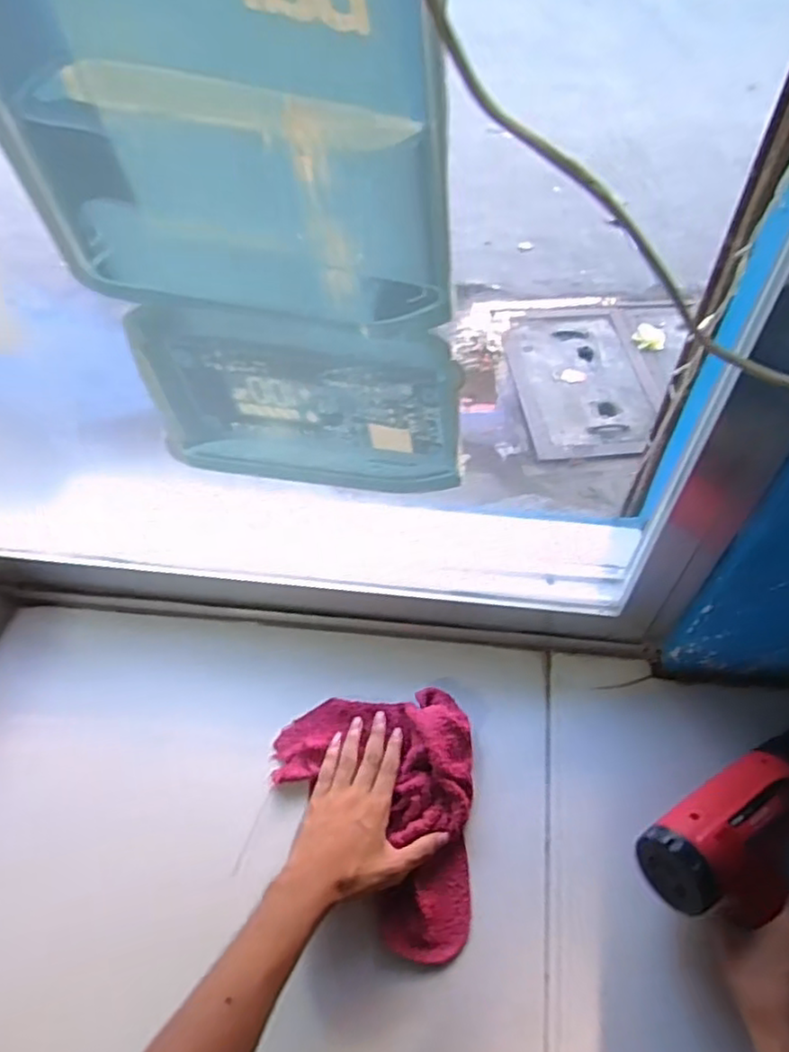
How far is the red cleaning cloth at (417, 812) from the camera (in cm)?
60.3
